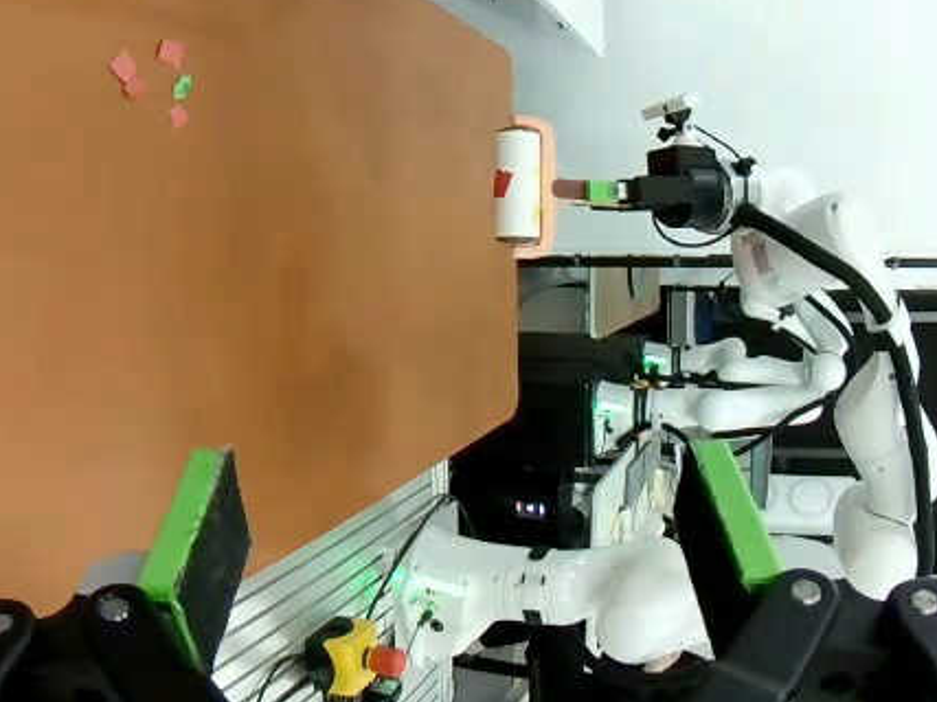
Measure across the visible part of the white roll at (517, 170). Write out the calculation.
True size ≈ 10.4 cm
Endpoints: (517, 130), (517, 242)
Size in the image = 242 - 130 = 112 px
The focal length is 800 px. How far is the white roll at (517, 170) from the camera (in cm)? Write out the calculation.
Distance from the camera = focal length · true size / size in the image = 800 · 10.4 / 112 = 74.3 cm
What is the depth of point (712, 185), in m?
0.819
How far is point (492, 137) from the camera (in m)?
1.187
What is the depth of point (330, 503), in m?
0.732
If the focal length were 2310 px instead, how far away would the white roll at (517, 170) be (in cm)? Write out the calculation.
Distance from the camera = focal length · true size / size in the image = 2310 · 10.4 / 112 = 214.5 cm
